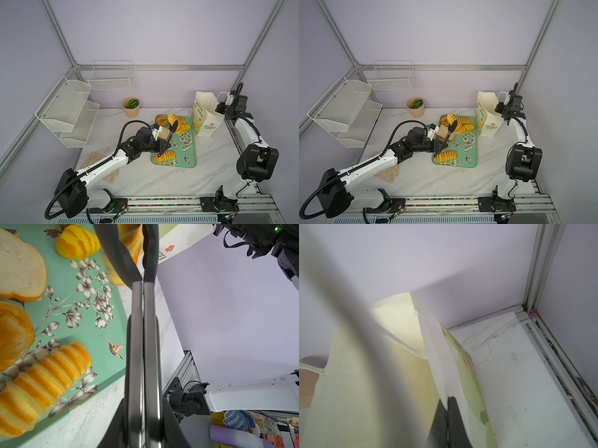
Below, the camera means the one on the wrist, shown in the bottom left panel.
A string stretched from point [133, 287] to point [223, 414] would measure 0.82 meters.
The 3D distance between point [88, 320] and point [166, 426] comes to 0.28 meters.
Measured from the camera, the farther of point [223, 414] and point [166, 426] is point [223, 414].
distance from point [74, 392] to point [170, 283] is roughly 0.60 meters
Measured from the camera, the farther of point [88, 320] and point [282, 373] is point [282, 373].
